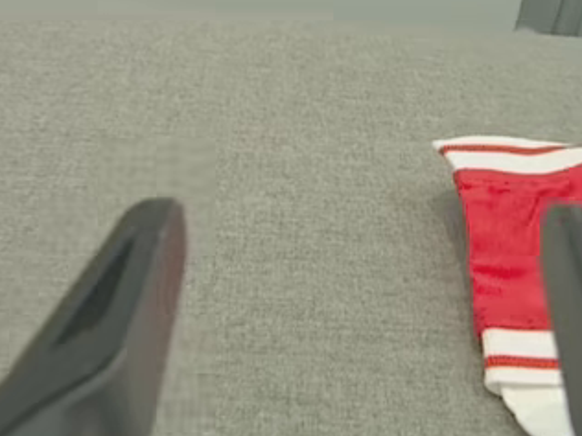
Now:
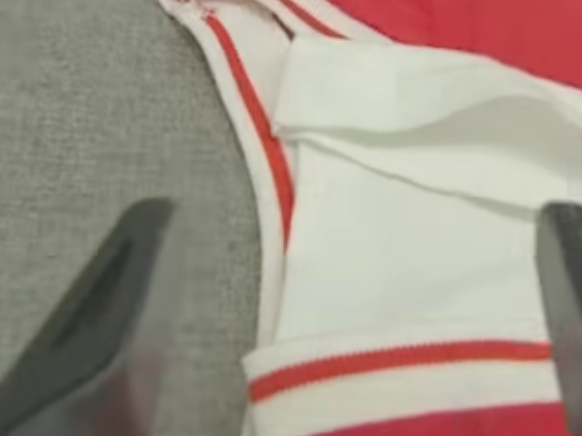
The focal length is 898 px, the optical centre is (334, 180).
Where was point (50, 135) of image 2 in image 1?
[290, 220]
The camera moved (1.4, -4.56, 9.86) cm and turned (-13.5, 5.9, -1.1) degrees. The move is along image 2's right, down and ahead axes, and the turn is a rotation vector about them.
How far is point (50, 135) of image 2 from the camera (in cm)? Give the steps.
Same point in image 1: (290, 220)
Lens distortion: small
Without the rotation = (290, 220) rotated by (13.5, -5.9, 1.1) degrees = (196, 4)
Parallax in x = 196 − 50 = 146 px
Pixels from centre = 196 − 334 = -138 px
Depth = (focal length × move right − pixels from centre × move ahead) ÷ parallax = (898 × 1.4 − (-138) × 9.86) ÷ 146 = (1257.2 − (-1360.68)) ÷ 146 = 2617.88 ÷ 146 = 17.9 cm
